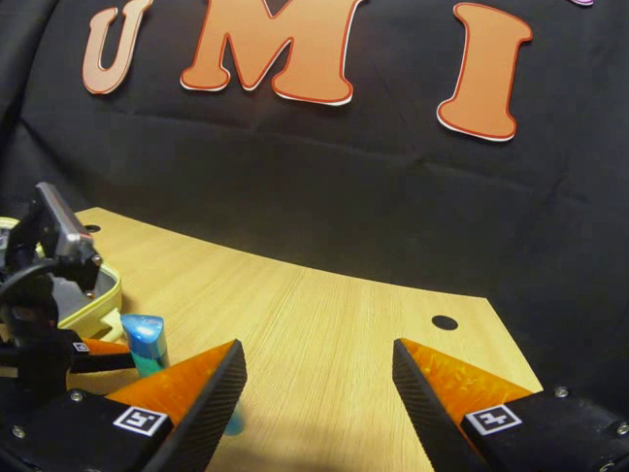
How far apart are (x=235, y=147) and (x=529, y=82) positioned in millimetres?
603

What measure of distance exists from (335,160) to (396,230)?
0.194 metres

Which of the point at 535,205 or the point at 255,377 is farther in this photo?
the point at 535,205

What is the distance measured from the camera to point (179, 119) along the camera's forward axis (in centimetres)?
58.4

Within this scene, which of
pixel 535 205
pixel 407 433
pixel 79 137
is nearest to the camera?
pixel 407 433

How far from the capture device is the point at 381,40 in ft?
1.446

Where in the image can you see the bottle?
(145,340)

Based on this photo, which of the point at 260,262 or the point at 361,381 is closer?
the point at 361,381

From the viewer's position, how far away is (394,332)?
0.494 m

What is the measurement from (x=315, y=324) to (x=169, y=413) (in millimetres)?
424

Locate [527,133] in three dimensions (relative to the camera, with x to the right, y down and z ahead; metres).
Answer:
(0.399, -0.205, 0.449)

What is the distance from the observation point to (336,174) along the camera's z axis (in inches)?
22.29

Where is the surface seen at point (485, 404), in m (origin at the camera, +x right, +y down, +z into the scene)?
(0.059, 0.069, 0.081)

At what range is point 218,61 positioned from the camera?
0.511m

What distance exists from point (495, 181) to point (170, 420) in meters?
0.601

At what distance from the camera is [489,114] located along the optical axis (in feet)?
1.486

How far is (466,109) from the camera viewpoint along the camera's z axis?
0.460 meters

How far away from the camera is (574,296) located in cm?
55.0
